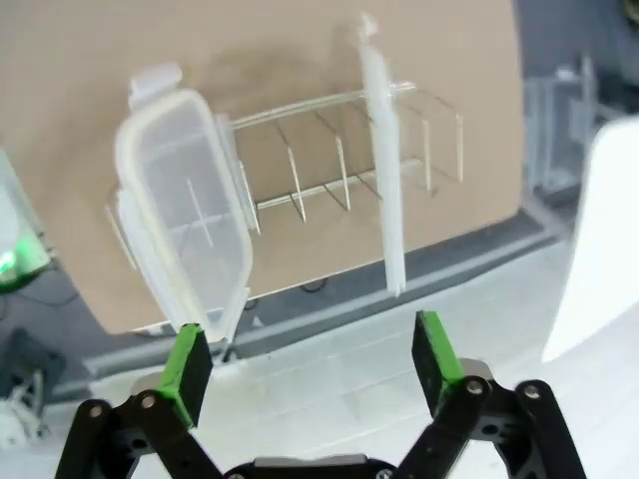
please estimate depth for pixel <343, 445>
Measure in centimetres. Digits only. 118.4
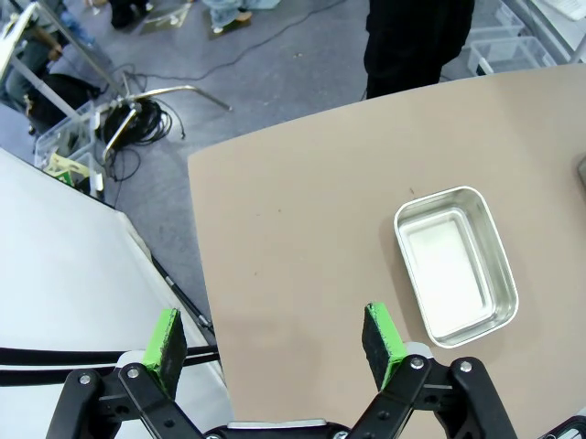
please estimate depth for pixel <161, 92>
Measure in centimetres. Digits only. 163.5
